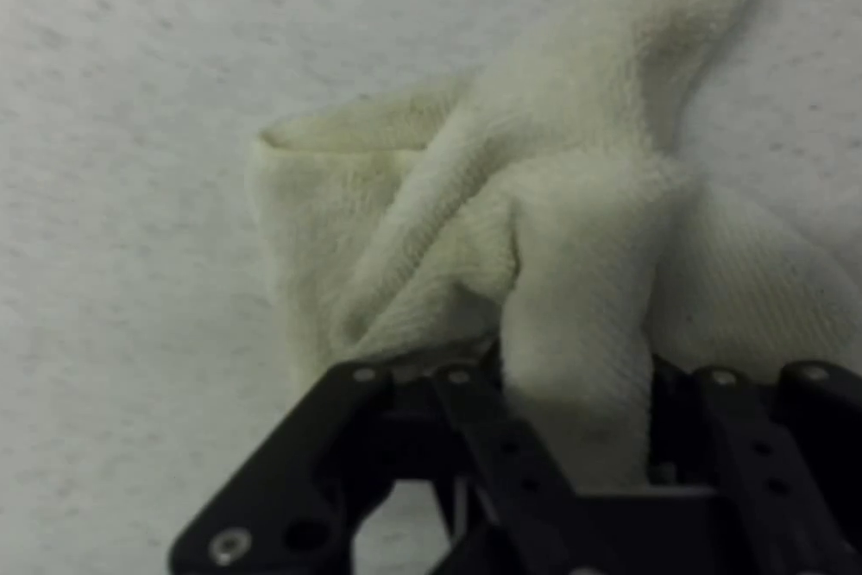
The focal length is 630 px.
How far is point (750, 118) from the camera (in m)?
0.15
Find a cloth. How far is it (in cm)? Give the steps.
Position in the image: (482, 205)
Opposite edges: (278, 316), (730, 190)
Span in the image = sqrt((730 - 278)^2 + (316 - 190)^2) = 469 px
Real span: about 11.0 cm
Distance = focal length * real span / span in the image = 630 * 11.0 / 469 = 14.8 cm
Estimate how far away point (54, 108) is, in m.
0.14
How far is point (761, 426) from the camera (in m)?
0.10
